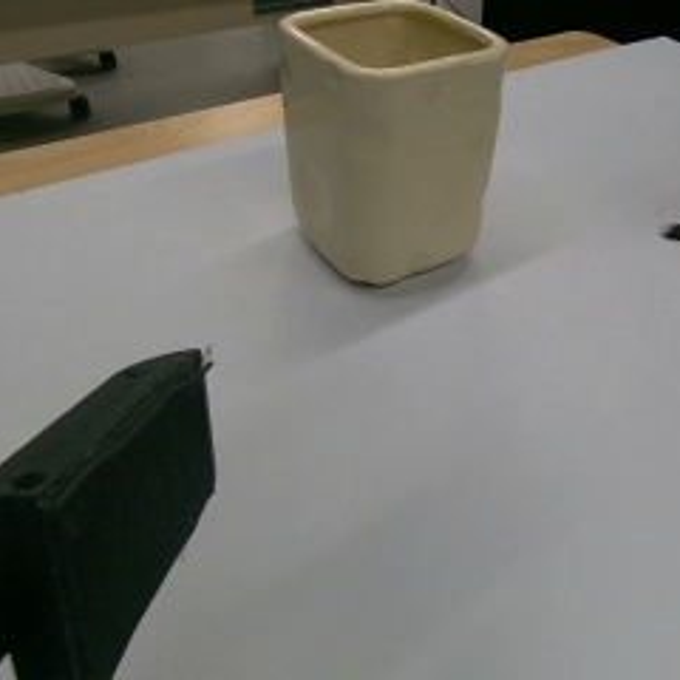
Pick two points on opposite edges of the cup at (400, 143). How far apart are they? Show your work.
True span ≈ 9.5 cm
Opposite edges: (287, 143), (494, 143)
Span in the image = 494 - 287 = 207 px
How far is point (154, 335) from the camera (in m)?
0.272
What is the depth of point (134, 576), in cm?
7.4
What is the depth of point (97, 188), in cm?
35.6
